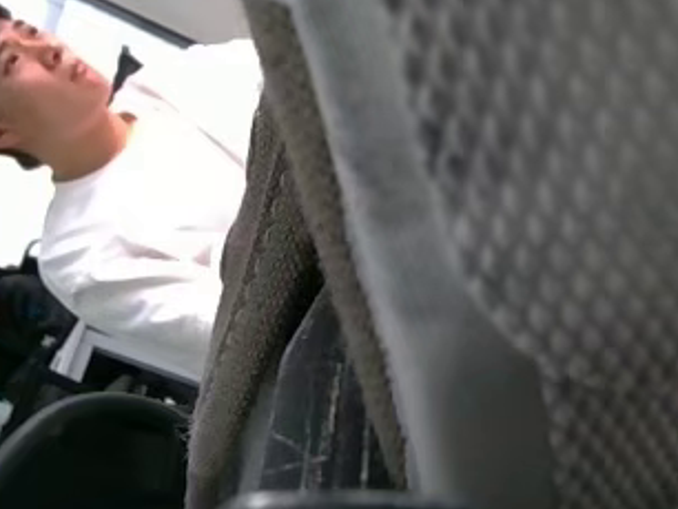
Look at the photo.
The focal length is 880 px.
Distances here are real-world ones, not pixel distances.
### Compute the norm of the vector from the spot at pixel (140, 264) to the spot at pixel (384, 67). Roughly is fine. Spell it out.
One hundred eight centimetres

### What's the distance to the spot at pixel (384, 67) from the camera position? Roughly is fine. Spell it out.
Six centimetres

### Estimate the distance that separates the spot at pixel (581, 231) and the spot at pixel (326, 321). Roughly is fine. Spell it out.
Three centimetres

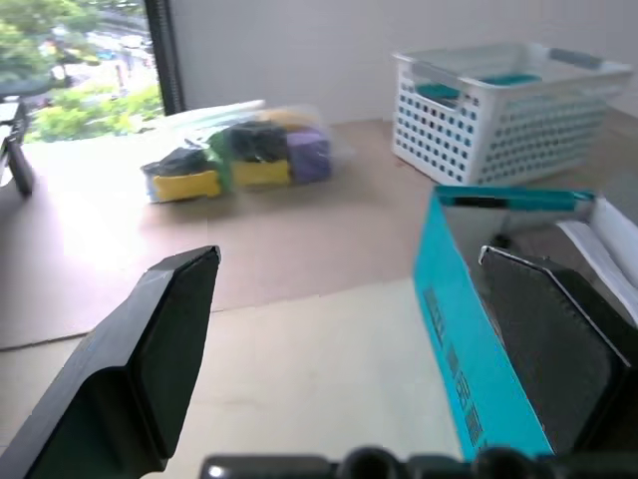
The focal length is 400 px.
### Compute the norm of the vector from the spot at pixel (536, 111) to the spot at pixel (591, 209). Roughly is fine. Spell it out.
Nineteen centimetres

### What's the distance to the spot at pixel (591, 209) from the camera position? Roughly is fine. Spell it out.
Twenty-eight centimetres

### Estimate the distance that separates the spot at pixel (103, 329) and the spot at pixel (487, 223). Roughly is fine. Spell it out.
Twenty-eight centimetres

